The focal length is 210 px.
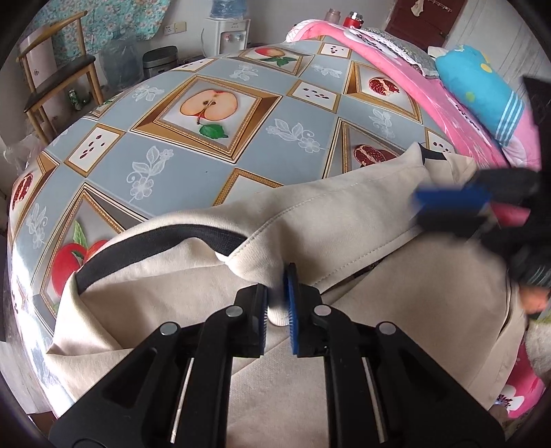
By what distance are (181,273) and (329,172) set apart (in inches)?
5.85

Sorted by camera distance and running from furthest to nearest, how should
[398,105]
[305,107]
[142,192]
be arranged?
[398,105]
[305,107]
[142,192]

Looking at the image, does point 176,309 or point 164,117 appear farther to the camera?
point 164,117

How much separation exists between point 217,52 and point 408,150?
1.599 meters

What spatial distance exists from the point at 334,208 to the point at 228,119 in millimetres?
148

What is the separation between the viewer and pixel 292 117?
0.218 meters

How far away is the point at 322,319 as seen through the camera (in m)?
0.072

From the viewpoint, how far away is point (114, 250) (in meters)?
0.095

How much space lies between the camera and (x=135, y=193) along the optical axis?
0.145m

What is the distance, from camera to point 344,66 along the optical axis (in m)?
0.308

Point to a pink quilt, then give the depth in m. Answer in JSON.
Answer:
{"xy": [413, 79], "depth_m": 0.336}

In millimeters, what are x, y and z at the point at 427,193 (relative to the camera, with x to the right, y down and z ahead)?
(98, -17, 112)

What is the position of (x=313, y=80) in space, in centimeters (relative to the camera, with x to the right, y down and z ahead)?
(5.7, -21.9, 27.9)

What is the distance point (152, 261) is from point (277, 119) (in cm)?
18.5

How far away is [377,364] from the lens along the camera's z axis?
56 millimetres

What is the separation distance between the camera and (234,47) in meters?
1.165

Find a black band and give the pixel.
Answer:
(148, 244)

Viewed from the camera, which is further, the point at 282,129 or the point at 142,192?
the point at 282,129

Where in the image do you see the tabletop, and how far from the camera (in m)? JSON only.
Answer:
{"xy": [248, 165], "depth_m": 0.175}

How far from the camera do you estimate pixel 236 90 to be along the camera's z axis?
228 mm
